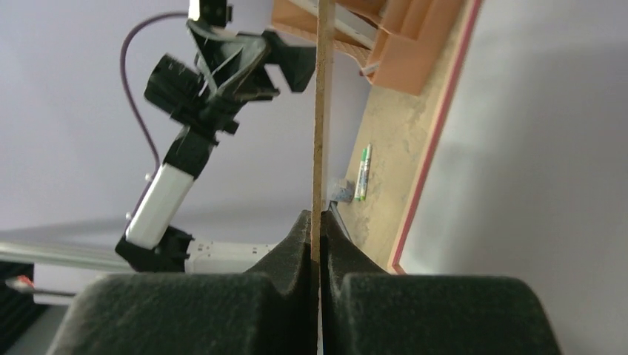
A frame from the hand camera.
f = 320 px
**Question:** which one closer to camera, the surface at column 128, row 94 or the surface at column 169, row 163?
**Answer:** The surface at column 169, row 163

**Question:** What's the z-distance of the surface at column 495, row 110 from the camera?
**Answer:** 365 millimetres

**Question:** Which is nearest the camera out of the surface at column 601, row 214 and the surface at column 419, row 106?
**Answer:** The surface at column 601, row 214

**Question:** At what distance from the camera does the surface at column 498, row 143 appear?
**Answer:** 353 millimetres

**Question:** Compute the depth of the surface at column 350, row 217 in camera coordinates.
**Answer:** 788 millimetres

